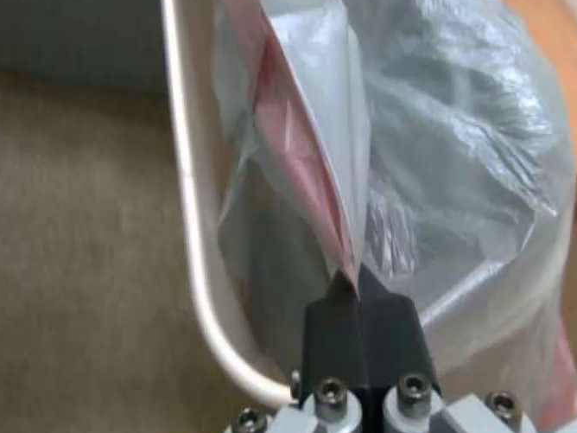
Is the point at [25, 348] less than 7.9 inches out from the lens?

No

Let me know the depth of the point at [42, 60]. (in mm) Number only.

662

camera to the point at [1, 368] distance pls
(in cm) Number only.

47.9

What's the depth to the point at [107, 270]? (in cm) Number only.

58.2

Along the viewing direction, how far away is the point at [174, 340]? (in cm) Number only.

57.3

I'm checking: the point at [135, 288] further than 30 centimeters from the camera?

Yes

